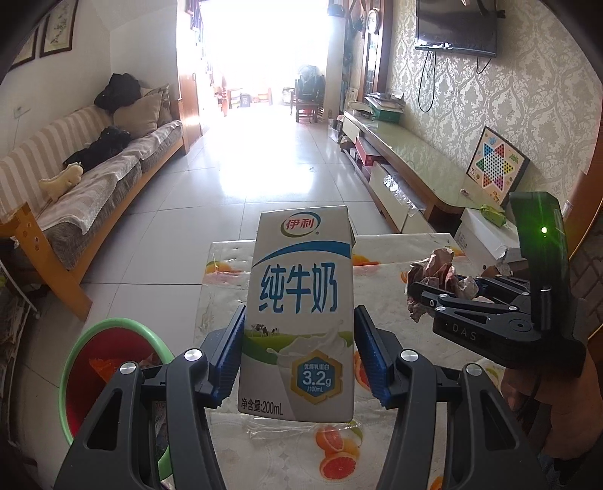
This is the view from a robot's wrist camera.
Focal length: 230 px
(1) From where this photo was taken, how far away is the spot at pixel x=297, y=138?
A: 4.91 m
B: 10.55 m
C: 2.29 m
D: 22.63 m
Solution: C: 2.29 m
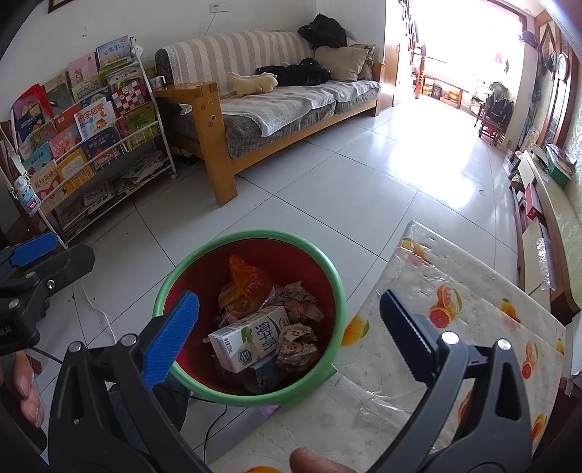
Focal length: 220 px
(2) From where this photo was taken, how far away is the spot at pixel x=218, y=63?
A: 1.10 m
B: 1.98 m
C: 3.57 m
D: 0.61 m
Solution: A: 1.10 m
